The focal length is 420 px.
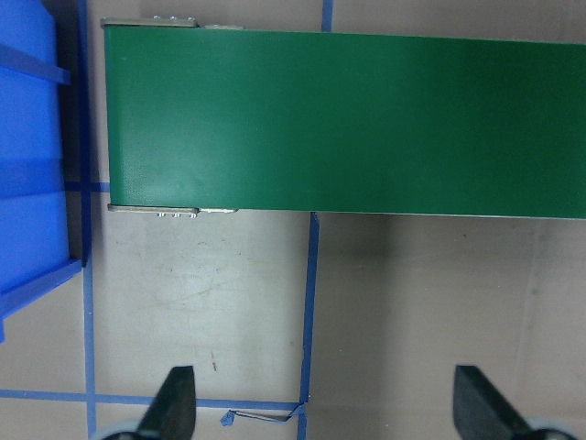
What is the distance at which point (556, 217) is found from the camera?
0.377 m

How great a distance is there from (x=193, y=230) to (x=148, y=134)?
119 millimetres

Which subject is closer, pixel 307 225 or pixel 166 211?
pixel 166 211

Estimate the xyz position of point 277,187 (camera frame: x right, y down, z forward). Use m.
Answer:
(-0.015, -0.030, 0.373)

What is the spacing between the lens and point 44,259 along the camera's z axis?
15.66 inches

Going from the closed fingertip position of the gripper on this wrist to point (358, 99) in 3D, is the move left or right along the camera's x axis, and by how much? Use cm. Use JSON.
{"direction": "right", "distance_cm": 4.2}

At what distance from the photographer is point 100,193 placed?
1.444 ft

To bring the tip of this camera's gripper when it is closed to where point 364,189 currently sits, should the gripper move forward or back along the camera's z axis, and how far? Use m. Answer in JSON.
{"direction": "forward", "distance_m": 0.214}

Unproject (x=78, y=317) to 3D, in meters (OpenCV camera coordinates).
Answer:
(-0.236, 0.104, 0.461)

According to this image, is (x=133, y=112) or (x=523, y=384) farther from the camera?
(x=523, y=384)

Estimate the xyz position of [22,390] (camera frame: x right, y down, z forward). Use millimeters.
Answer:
(-305, 188, 473)

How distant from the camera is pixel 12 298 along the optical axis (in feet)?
1.104

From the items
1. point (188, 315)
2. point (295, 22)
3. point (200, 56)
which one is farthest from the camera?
point (188, 315)

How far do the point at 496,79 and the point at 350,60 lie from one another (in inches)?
5.01

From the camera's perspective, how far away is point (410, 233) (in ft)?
1.483

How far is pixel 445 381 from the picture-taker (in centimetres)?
48.0

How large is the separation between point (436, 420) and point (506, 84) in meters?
0.367

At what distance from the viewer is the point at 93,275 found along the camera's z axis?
45.4 centimetres

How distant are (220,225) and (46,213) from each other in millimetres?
163

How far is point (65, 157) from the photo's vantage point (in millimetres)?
434

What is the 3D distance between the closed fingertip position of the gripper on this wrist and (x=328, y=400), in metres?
0.352

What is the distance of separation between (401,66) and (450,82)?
0.145ft

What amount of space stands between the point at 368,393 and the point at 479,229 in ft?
0.720

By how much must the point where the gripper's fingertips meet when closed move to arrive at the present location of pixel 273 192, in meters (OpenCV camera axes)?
(-0.032, -0.084, 0.213)

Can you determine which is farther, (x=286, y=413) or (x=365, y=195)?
(x=286, y=413)

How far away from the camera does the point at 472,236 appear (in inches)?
17.87

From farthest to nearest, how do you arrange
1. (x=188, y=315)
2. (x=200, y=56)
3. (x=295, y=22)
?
1. (x=188, y=315)
2. (x=295, y=22)
3. (x=200, y=56)
